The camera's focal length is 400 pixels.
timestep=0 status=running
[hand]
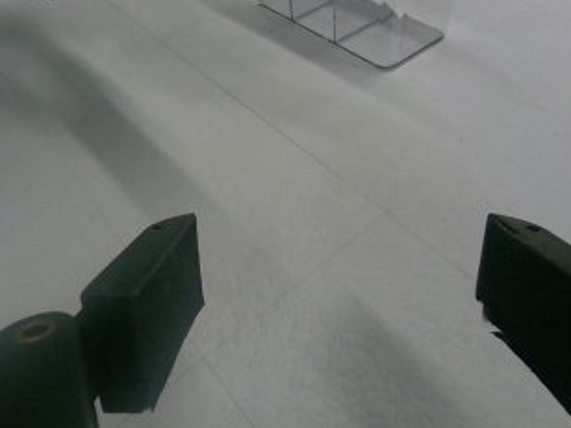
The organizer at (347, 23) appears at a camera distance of 26.6 cm.
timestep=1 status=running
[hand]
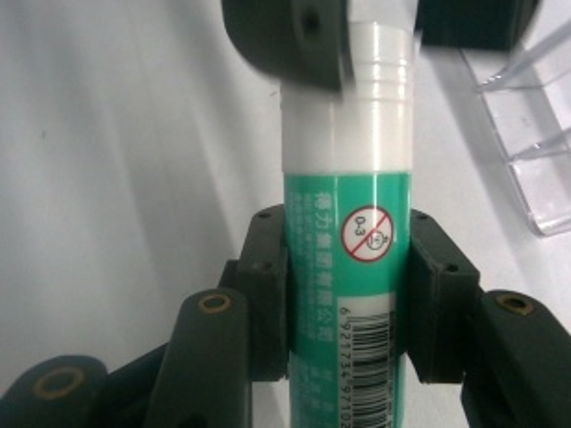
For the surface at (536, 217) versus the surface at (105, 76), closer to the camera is the surface at (105, 76).
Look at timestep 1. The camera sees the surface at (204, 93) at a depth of 15.8 cm.
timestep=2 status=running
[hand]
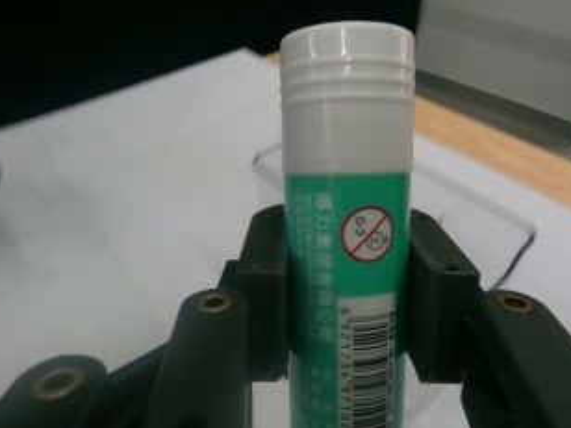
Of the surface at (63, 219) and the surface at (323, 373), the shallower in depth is the surface at (323, 373).
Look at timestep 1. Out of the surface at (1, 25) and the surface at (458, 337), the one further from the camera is the surface at (1, 25).
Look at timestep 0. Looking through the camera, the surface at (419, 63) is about 23.5 cm away.
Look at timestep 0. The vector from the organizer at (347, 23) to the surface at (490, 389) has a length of 23.2 cm.
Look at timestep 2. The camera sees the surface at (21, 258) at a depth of 31.6 cm.
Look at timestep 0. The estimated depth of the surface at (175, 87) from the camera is 23.9 cm.
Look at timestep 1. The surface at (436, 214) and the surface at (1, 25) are 18.0 cm apart.
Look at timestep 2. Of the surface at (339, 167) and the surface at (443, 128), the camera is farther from the surface at (443, 128).
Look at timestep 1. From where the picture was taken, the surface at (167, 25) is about 16.1 cm away.
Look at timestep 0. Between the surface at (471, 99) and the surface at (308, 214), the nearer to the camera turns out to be the surface at (308, 214).
